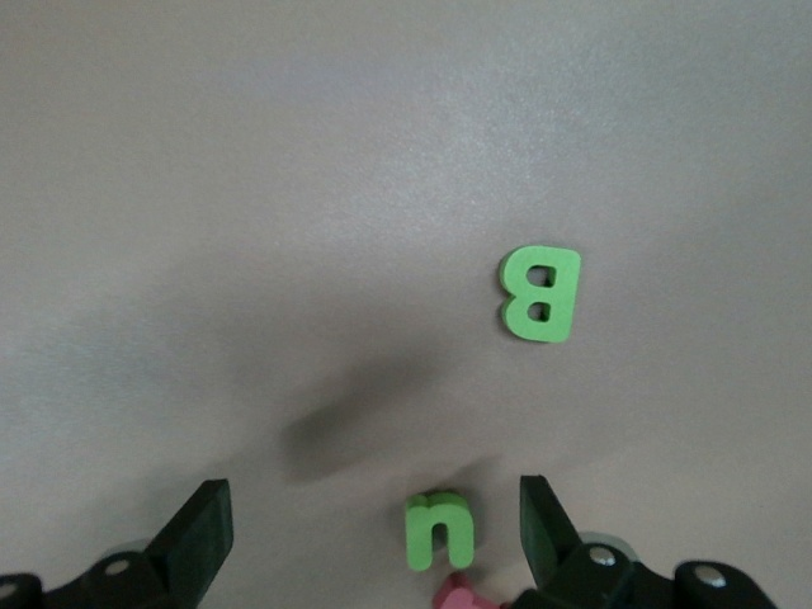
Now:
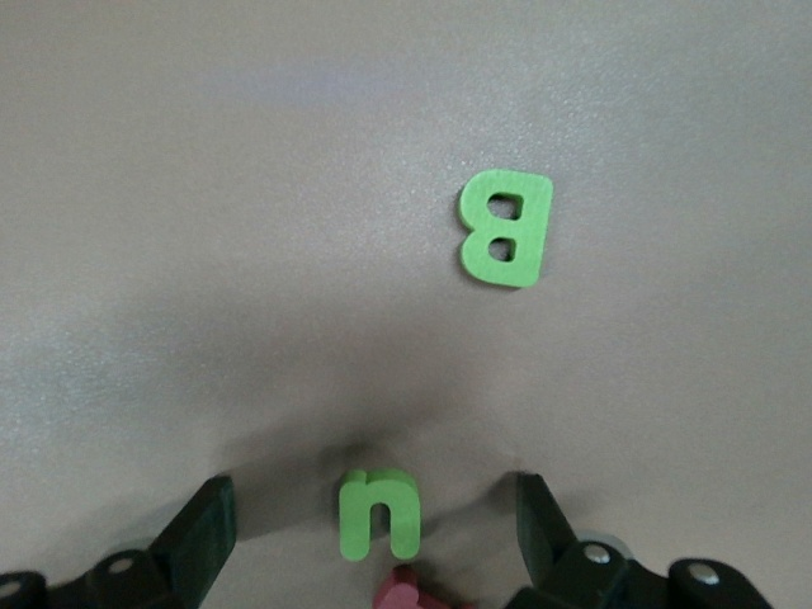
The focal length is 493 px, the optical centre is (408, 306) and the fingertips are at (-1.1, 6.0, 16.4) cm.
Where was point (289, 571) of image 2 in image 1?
[364, 580]
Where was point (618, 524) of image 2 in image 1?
[631, 532]
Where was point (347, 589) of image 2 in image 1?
[412, 593]
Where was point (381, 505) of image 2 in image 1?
[441, 525]
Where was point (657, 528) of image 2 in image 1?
[669, 535]
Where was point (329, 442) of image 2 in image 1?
[393, 472]
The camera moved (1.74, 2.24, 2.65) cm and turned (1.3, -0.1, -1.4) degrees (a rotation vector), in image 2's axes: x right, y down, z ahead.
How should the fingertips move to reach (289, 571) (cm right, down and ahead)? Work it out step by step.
In image 1: (364, 580)
Lens distortion: small
Without the rotation = (364, 580) rotated by (-1.3, 0.1, 1.4) degrees = (357, 594)
Shift in x = 357 − 289 = 68 px
Pixels from centre = 357 − 408 = -51 px
Depth = (focal length × move right − pixels from centre × move ahead) ÷ shift = (493 × 1.74 − (-51) × 2.65) ÷ 68 = (857.82 − (-135.15)) ÷ 68 = 992.97 ÷ 68 = 14.6 cm
Right of the camera = (x − centre x) × depth ÷ focal length = (289 − 408) × 14.6 ÷ 493 = -3.5 cm
Down from the camera = (y − centre y) × depth ÷ focal length = (571 − 306) × 14.6 ÷ 493 = 7.8 cm
From the fingertips = (right, down, depth) − fingertips = (-3.5, 7.8, 14.6) − (-1.1, 6.0, 16.4) = (-2.4, 1.8, -1.8) cm
Would the fingertips close on that exact spot? maybe
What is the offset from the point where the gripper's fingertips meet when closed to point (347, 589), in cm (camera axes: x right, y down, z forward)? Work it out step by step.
In image 1: (412, 593)
Lens distortion: small
Without the rotation = (412, 593) rotated by (-1.3, 0.1, 1.4) degrees = (406, 608)
Shift in x = 406 − 347 = 59 px
Pixels from centre = 406 − 408 = -2 px
Depth = (focal length × move right − pixels from centre × move ahead) ÷ shift = (493 × 1.74 − (-2) × 2.65) ÷ 59 = (857.82 − (-5.3)) ÷ 59 = 863.12 ÷ 59 = 14.6 cm
Right of the camera = (x − centre x) × depth ÷ focal length = (347 − 408) × 14.6 ÷ 493 = -1.8 cm
Down from the camera = (y − centre y) × depth ÷ focal length = (589 − 306) × 14.6 ÷ 493 = 8.4 cm
From the fingertips = (right, down, depth) − fingertips = (-1.8, 8.4, 14.6) − (-1.1, 6.0, 16.4) = (-0.7, 2.4, -1.8) cm
Would the fingertips close on that exact spot? no
